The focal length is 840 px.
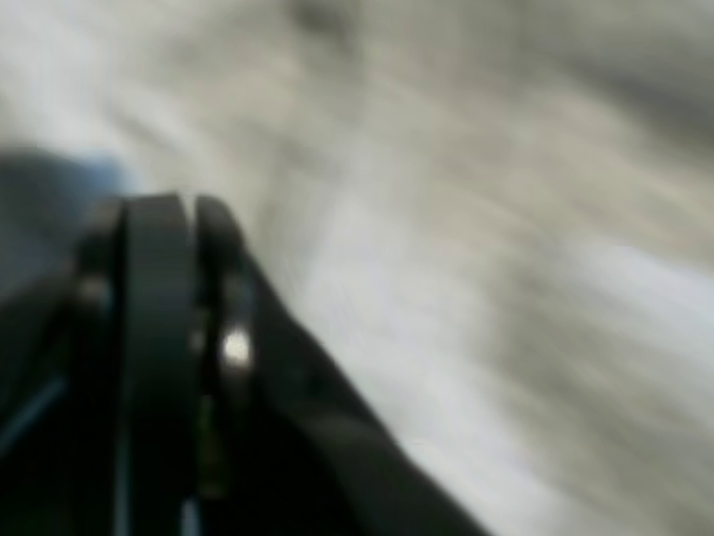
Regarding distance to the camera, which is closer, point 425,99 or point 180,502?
point 180,502

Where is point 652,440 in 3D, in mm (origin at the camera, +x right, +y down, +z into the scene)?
(48, 29, 155)

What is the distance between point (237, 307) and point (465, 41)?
8.2cm

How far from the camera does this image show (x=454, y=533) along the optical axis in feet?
0.237

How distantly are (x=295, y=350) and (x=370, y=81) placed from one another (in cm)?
7.5

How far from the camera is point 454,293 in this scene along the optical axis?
6.11 inches

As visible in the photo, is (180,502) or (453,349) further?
(453,349)

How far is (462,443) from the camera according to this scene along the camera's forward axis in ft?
0.496

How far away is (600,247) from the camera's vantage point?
0.158 metres

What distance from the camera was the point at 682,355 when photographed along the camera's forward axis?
0.512 ft

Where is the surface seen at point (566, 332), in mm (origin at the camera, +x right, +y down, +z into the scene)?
(34, 11, 156)

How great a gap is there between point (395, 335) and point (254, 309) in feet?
0.186

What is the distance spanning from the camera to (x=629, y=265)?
0.158m

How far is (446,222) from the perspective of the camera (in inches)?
6.16

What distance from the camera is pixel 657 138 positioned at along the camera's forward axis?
162mm

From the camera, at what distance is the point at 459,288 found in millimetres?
155

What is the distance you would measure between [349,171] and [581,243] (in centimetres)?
4.1

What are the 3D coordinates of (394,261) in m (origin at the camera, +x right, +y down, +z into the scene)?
(0.006, -0.001, 0.154)

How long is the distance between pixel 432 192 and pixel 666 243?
0.040 m
